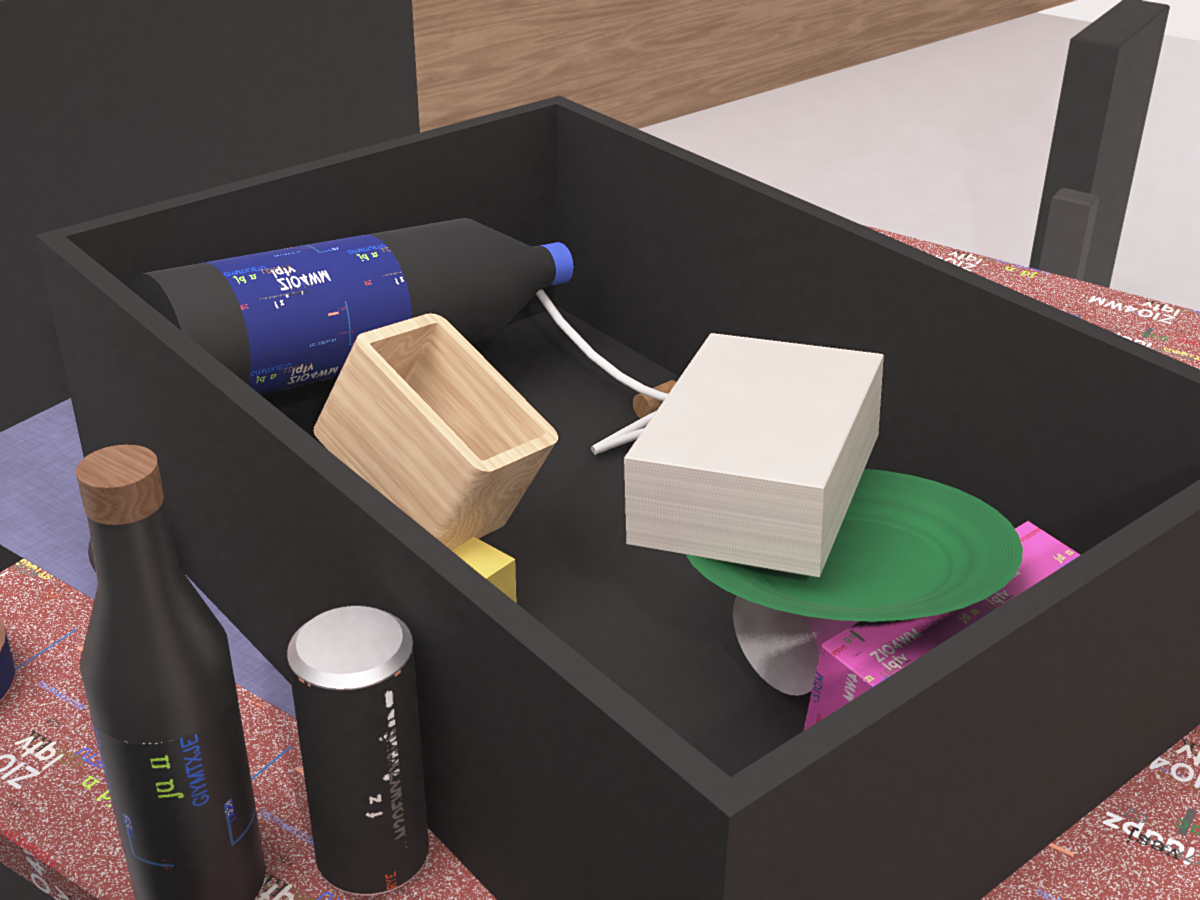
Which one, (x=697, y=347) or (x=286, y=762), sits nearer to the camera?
(x=286, y=762)

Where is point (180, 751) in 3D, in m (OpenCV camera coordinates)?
(-0.173, 0.124, 0.606)

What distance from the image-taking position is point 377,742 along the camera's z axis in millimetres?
627

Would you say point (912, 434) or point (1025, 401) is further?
point (912, 434)

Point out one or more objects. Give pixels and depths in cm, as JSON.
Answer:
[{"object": "can", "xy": [360, 748], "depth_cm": 62.6}]

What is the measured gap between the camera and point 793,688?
0.76 m

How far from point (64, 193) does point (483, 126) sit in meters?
0.40

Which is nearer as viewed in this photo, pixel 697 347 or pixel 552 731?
pixel 552 731

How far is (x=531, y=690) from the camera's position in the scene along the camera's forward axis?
57.7 centimetres

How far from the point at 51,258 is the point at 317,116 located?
0.62 m

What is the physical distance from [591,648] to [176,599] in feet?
0.95

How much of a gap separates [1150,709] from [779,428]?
22.9 centimetres

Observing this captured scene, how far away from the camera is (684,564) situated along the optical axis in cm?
88.8

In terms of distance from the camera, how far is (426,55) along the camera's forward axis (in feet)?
11.46

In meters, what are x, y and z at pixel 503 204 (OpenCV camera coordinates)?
(-0.072, -0.182, 1.091)

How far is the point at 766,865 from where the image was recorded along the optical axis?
0.53m

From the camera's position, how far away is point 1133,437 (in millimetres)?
785

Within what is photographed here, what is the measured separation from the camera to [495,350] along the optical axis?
3.646ft
